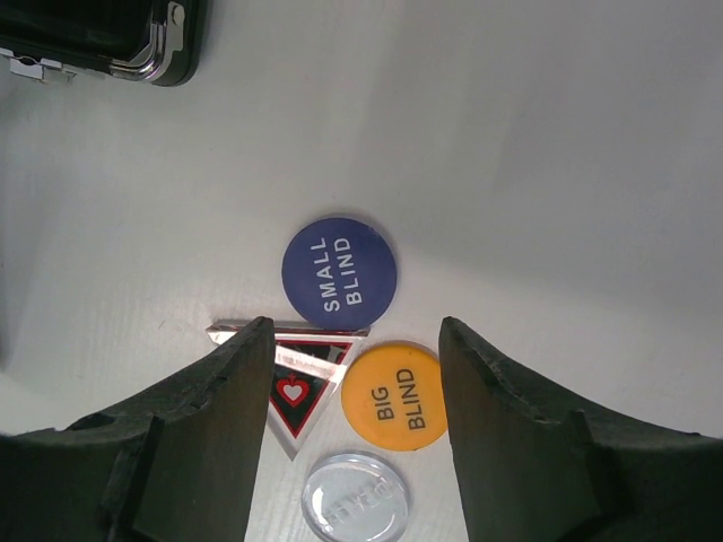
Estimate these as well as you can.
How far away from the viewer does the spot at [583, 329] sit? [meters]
It's about 0.190 meters away.
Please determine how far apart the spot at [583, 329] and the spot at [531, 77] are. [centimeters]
About 9.7 centimeters apart.
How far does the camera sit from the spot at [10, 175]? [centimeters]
Looks like 21.8 centimeters.
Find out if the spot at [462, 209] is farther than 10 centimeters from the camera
Yes.
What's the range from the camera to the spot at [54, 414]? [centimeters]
Roughly 24.5 centimeters.
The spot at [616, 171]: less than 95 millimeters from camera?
No.
